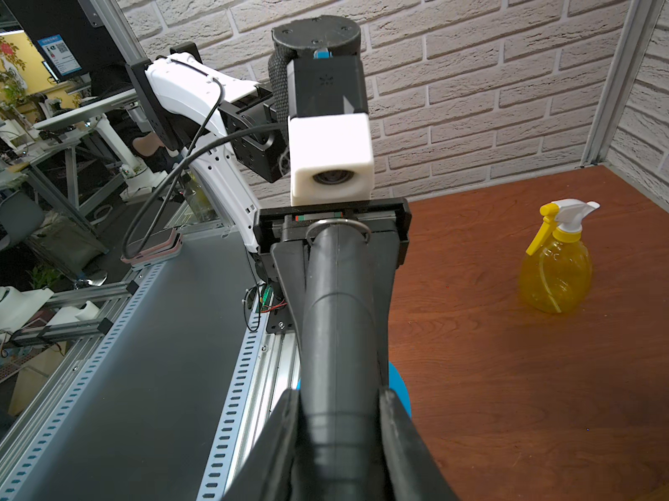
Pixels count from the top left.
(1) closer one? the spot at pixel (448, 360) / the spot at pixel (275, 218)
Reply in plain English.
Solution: The spot at pixel (275, 218).
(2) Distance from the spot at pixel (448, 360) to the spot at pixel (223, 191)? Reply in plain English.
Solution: I get 449 millimetres.
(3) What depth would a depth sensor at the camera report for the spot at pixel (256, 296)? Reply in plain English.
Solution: 658 millimetres from the camera.
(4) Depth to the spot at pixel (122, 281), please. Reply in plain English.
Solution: Around 858 millimetres.
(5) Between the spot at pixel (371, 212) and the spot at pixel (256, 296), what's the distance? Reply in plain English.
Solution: Estimated: 536 millimetres.
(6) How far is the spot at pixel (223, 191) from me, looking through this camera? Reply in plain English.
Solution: 474 millimetres or so.
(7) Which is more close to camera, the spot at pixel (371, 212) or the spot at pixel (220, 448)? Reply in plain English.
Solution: The spot at pixel (371, 212) is the nearer one.
